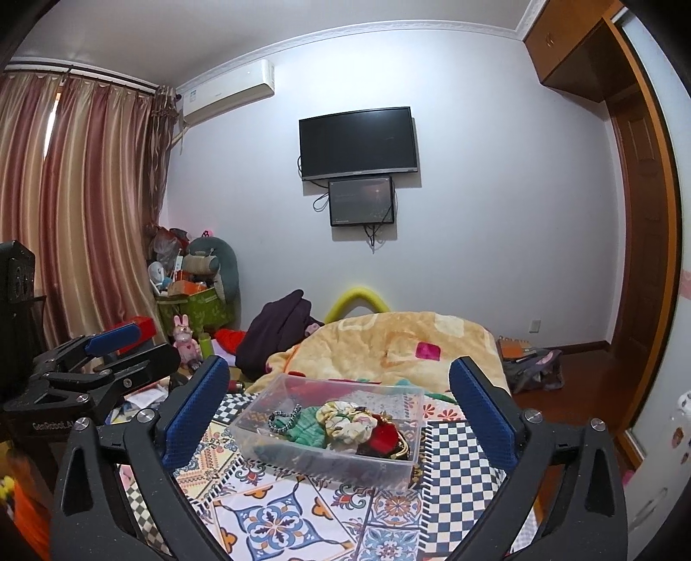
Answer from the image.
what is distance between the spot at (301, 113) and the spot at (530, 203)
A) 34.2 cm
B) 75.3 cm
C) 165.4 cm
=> C
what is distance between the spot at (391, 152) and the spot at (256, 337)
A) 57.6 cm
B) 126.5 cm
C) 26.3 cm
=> B
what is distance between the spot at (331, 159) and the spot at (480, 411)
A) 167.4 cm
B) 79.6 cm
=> A
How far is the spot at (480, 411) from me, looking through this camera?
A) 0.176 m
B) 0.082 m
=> B
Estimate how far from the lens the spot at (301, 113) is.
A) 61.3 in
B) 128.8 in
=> A
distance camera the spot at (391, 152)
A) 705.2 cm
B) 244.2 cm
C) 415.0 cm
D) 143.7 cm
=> D
